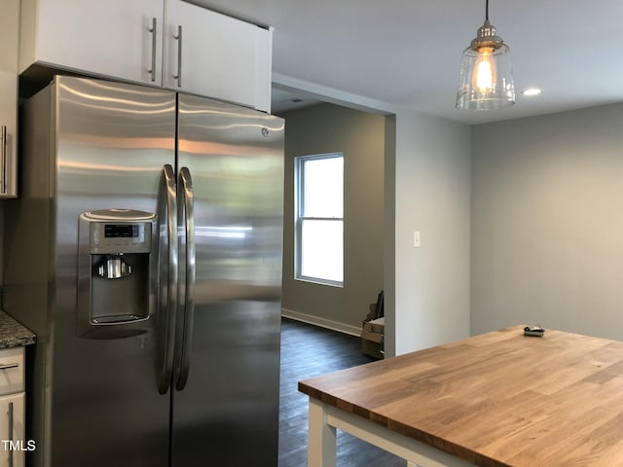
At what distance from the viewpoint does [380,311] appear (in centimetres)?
500

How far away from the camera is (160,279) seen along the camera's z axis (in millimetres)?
1810

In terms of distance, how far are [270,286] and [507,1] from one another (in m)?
1.57

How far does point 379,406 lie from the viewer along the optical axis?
126cm

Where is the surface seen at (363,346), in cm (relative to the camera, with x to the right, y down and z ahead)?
(51, 111, 475)

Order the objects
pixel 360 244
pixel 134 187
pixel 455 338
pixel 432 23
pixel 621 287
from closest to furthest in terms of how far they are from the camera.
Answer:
pixel 134 187 → pixel 432 23 → pixel 621 287 → pixel 455 338 → pixel 360 244

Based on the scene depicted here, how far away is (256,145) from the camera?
212cm

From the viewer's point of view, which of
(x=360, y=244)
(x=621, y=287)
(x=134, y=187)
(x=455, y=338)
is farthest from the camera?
(x=360, y=244)

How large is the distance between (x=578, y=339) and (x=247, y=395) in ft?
4.70

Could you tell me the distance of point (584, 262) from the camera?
3916 millimetres

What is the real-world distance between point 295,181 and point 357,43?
148 inches

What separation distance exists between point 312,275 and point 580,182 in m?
3.29

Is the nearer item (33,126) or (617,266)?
(33,126)

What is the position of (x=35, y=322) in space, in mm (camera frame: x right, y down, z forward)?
(-1005, 324, 1769)

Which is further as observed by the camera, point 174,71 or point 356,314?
point 356,314

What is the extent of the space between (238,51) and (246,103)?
0.24m

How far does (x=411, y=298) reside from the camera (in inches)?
157

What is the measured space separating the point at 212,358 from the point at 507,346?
46.4 inches

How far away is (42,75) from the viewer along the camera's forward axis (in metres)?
1.88

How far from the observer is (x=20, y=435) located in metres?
1.73

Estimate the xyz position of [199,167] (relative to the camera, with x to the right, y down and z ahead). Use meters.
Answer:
(-0.45, -0.26, 1.94)

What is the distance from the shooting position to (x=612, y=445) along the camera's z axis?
1.06m

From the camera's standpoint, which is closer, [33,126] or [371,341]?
[33,126]
